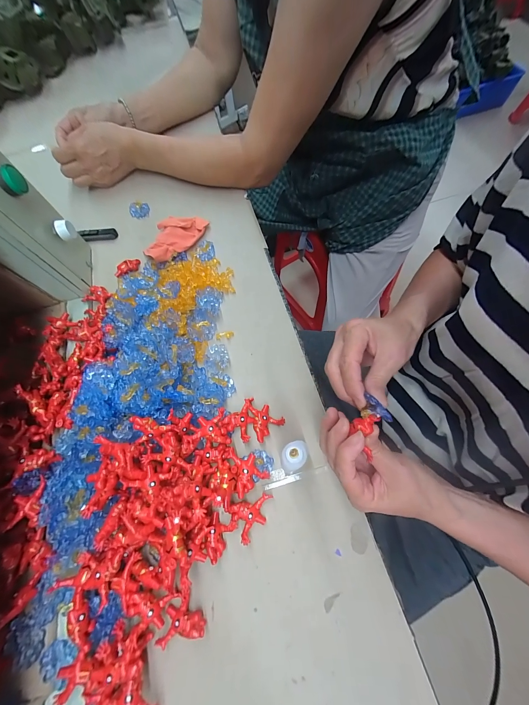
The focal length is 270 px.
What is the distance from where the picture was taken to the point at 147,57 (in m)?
0.707

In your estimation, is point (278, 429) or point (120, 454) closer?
point (120, 454)

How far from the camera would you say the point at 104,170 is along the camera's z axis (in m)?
0.455

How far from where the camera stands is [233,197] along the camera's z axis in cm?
46.4

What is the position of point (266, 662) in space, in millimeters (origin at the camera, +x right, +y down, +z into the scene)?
(2, 280, 239)

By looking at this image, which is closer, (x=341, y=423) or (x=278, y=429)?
(x=341, y=423)

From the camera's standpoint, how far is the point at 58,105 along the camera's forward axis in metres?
0.668

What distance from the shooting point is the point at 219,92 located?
54.3 centimetres

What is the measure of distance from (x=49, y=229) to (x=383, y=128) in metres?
0.537

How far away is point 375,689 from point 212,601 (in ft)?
0.510

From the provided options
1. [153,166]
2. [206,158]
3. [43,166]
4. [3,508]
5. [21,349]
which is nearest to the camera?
[3,508]

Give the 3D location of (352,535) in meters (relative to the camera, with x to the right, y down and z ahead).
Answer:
(0.089, 0.186, 0.270)

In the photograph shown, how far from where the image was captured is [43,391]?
315mm

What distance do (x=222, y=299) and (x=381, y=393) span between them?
24.8cm

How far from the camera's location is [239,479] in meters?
0.278

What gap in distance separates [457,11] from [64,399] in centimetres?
73.6

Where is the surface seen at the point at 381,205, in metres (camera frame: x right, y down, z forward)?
(0.227, -0.286, 0.516)

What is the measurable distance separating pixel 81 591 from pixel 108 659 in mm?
57

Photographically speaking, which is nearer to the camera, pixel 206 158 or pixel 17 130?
pixel 206 158

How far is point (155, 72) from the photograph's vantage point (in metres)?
0.736

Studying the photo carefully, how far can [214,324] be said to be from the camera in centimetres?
36.4

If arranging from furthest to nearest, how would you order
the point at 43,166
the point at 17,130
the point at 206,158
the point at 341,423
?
the point at 17,130
the point at 43,166
the point at 206,158
the point at 341,423

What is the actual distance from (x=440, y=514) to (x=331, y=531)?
103 millimetres
